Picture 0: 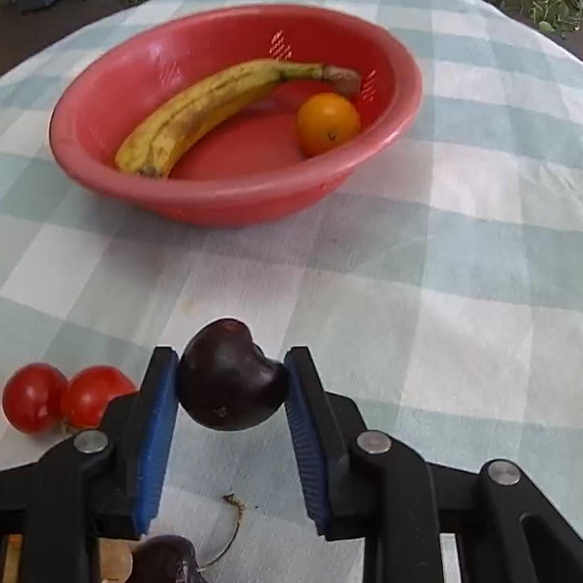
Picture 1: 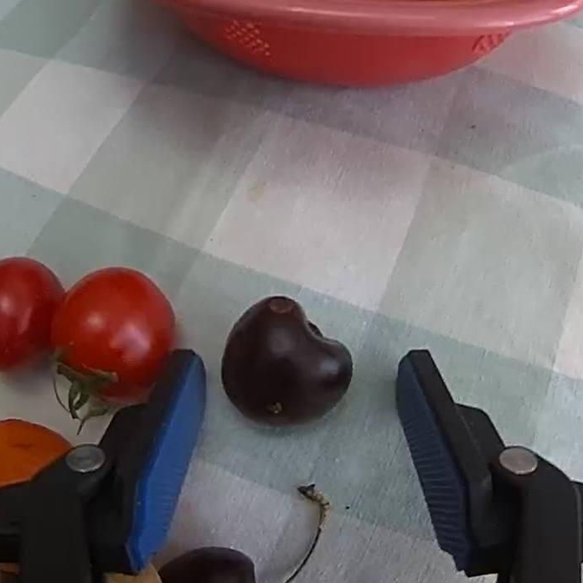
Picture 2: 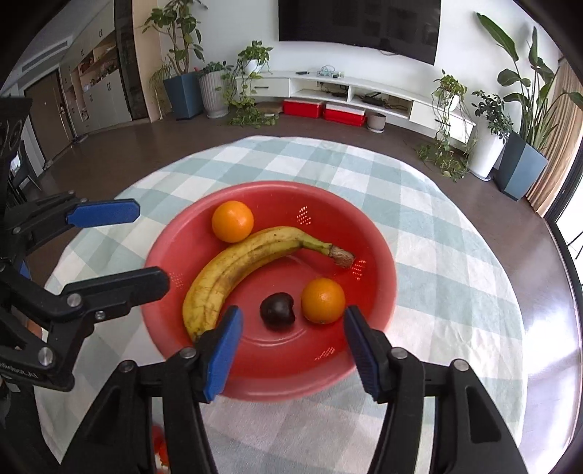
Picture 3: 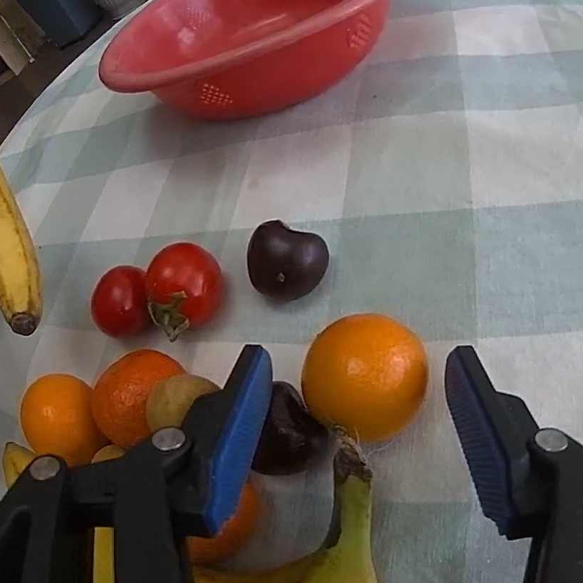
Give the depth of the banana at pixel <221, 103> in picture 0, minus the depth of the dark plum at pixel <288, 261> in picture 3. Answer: 10.5 centimetres
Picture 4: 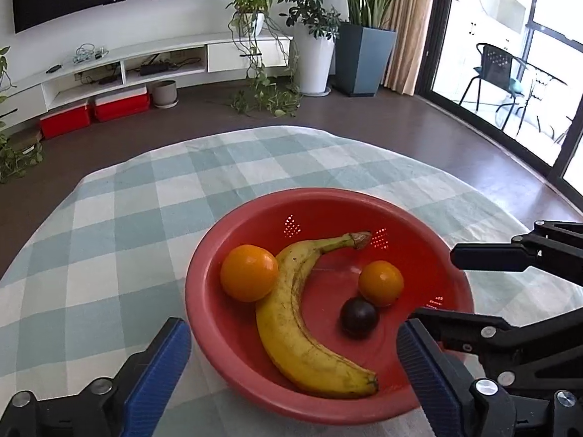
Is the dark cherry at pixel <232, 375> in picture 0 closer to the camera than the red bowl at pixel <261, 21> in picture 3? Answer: yes
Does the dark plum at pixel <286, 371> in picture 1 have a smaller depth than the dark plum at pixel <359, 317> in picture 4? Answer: yes
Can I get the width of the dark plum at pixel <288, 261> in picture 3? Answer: ~3.0 centimetres
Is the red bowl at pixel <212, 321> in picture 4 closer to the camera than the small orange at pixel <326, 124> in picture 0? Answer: yes
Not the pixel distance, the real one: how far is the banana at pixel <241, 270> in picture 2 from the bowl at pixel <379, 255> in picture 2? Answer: ~11.7 centimetres
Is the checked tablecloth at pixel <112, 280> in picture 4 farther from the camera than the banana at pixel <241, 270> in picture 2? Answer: yes
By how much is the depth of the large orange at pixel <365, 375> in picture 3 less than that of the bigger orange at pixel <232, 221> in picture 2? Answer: 7.5 centimetres
